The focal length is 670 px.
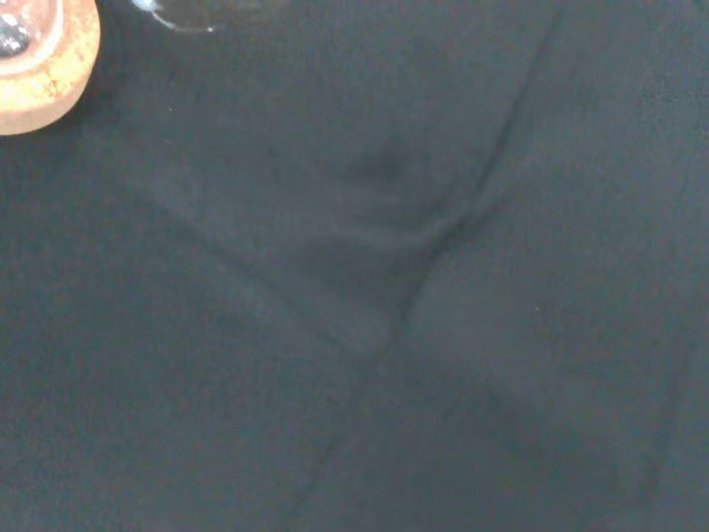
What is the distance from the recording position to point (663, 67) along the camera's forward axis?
0.511 meters

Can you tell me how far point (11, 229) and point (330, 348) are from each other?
15.2 centimetres

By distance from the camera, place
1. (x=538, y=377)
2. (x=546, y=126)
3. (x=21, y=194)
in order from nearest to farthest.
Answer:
(x=21, y=194) < (x=538, y=377) < (x=546, y=126)

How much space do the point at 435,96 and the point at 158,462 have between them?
0.248 m

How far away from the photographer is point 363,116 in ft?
1.209

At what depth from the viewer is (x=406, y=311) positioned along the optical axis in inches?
14.35

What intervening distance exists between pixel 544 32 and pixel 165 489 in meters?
0.361

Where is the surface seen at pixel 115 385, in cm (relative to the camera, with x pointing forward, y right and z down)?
(28.6, -10.1, 5.0)

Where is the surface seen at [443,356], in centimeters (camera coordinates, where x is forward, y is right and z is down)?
(37.3, 4.7, 4.9)

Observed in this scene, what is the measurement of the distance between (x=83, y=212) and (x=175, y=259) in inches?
1.69

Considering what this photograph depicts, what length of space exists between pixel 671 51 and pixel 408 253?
302 millimetres

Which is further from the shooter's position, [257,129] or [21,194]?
[257,129]

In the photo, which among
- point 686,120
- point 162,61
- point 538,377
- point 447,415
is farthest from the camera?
point 686,120

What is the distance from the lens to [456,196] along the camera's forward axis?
393 mm

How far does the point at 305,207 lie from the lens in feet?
1.124

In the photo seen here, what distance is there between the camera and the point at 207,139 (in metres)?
0.322

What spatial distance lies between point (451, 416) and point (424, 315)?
0.057 metres

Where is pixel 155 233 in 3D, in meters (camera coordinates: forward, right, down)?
(0.303, -0.090, -0.015)

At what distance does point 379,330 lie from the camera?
0.355 m

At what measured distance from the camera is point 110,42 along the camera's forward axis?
0.306 metres

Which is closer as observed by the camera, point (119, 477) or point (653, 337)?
point (119, 477)

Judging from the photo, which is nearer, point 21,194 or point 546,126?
point 21,194

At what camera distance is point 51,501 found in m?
0.267
